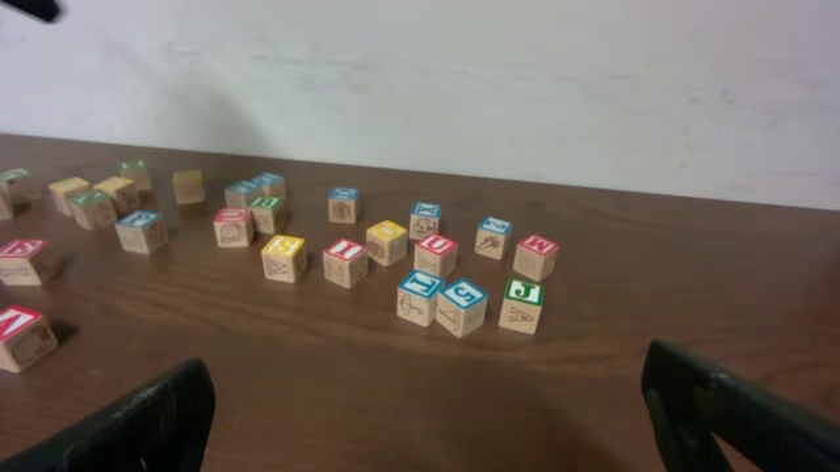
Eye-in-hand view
depth of the red-edged block at (x=28, y=338)
Measure in inches. Answer in JSON.

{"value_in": 11.5}

Would lining up on the red-edged block at (x=28, y=338) mean heading right? Answer in JSON.

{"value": false}

